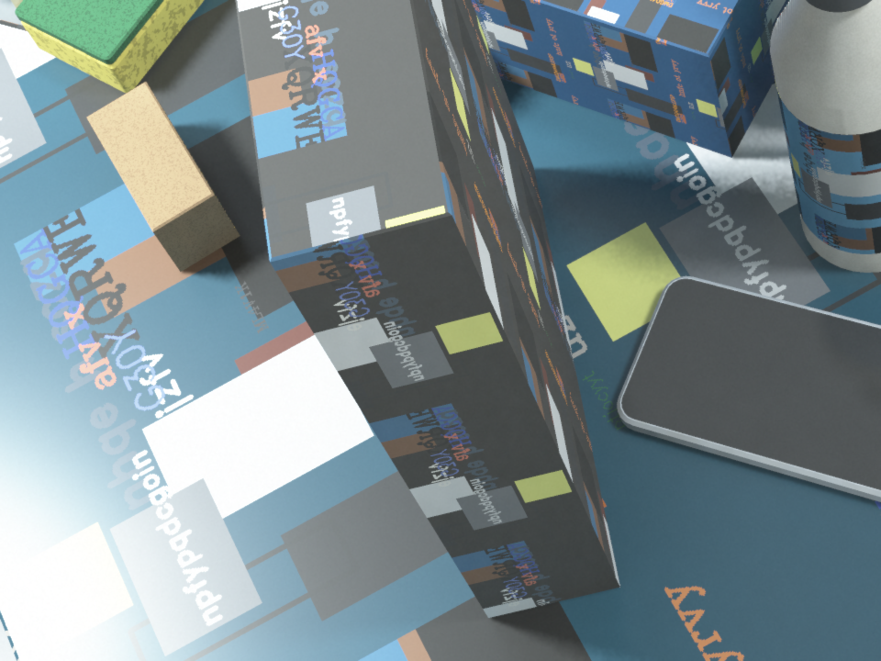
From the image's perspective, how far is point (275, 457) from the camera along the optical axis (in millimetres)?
908

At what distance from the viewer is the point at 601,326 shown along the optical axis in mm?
901

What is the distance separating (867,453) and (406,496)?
0.181 metres

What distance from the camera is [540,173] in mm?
941

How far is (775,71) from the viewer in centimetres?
79.4

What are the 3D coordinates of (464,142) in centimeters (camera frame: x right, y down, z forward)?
(0.7, -5.7, 68.5)

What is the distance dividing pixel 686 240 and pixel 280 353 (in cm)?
17.4

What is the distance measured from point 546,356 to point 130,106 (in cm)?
27.0

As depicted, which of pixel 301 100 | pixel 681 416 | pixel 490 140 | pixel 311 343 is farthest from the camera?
pixel 311 343

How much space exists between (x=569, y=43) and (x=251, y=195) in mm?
159

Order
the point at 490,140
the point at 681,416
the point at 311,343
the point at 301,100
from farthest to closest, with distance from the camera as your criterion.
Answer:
the point at 311,343, the point at 681,416, the point at 490,140, the point at 301,100

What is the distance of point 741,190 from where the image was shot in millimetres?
914

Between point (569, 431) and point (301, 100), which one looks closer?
point (301, 100)

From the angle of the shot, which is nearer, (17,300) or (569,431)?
(569,431)

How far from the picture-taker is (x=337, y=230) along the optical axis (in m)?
0.610

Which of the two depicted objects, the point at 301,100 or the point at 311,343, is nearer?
the point at 301,100

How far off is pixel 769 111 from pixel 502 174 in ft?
0.611

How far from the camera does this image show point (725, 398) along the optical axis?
864 mm

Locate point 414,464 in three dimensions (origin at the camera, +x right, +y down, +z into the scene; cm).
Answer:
(-0.9, 4.4, 73.1)

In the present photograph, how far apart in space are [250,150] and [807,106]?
28.6 cm

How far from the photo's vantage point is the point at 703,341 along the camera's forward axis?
2.879ft

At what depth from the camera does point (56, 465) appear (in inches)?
36.61

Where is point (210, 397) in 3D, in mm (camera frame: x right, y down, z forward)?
(-95, 28, 928)
